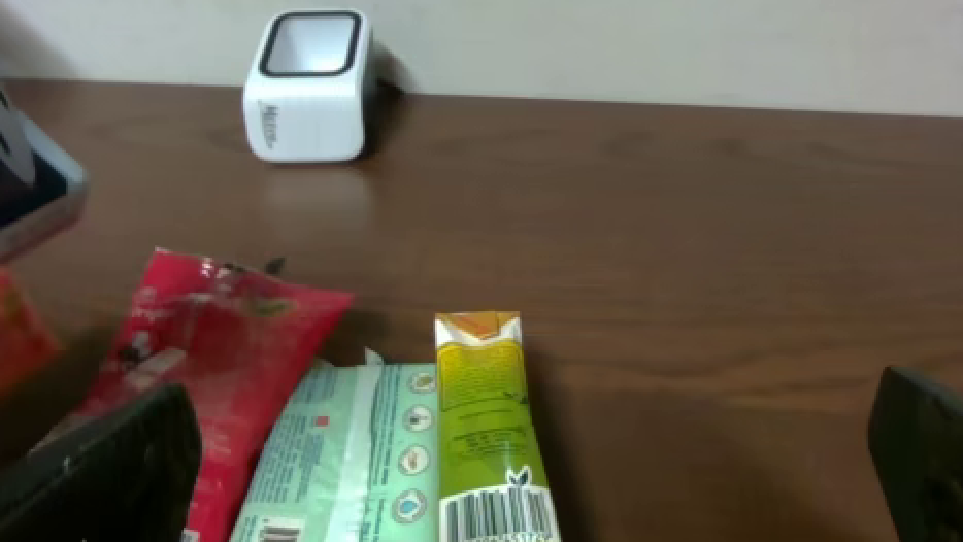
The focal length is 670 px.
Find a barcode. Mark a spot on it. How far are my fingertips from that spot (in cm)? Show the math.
Where the fingertips would meet: at (520, 436), depth ≈ 9.5 cm
Barcode: at (493, 516), depth ≈ 20.1 cm
Ahead = object depth - fingertip depth = 20.1 - 9.5 = 10.6 cm
Right of the fingertips ≈ -0.8 cm
Down from the fingertips ≈ 6.3 cm
Distance = √(ahead² + right² + down²) = √(10.6² + (-0.8)² + 6.3²) = 12.4 cm
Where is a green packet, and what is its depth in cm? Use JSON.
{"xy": [343, 491], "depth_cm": 24.8}
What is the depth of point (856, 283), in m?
0.386
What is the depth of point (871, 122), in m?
0.569
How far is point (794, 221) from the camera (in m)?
0.442
